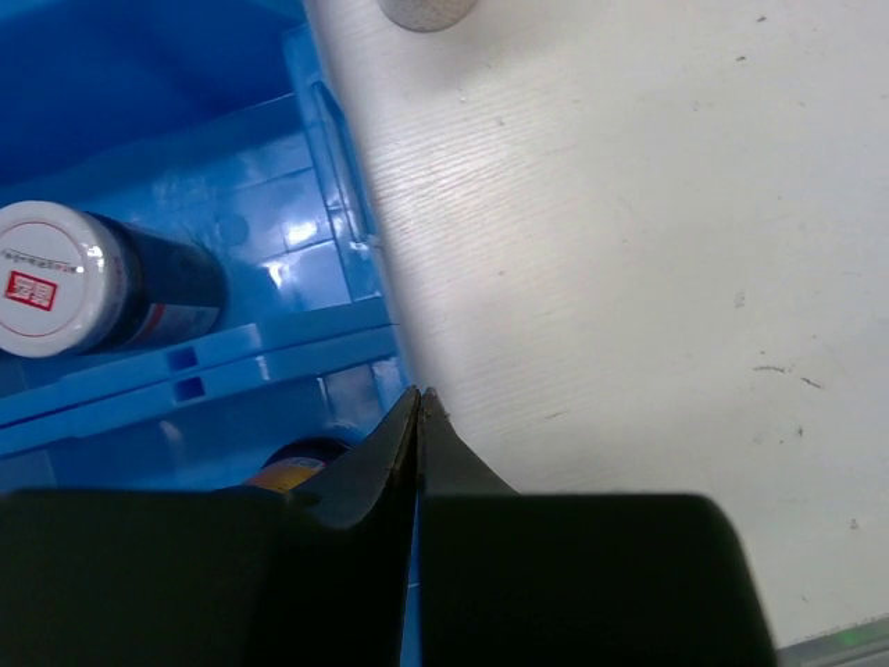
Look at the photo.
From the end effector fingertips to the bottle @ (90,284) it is 14.5 cm.
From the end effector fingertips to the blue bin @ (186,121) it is 23.7 cm.
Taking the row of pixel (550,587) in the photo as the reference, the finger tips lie above it.
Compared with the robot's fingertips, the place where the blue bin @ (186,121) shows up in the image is higher.
